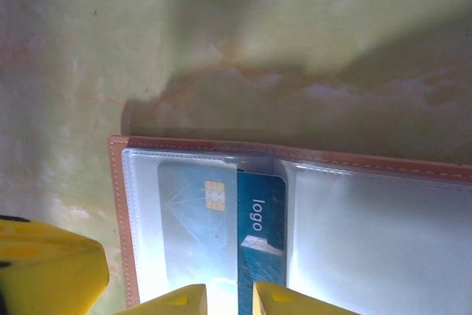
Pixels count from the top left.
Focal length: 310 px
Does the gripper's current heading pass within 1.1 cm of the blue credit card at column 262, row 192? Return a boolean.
False
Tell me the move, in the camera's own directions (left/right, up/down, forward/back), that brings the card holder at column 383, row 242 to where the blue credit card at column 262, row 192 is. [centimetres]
left by 3.3; up by 1.3; forward by 1.6
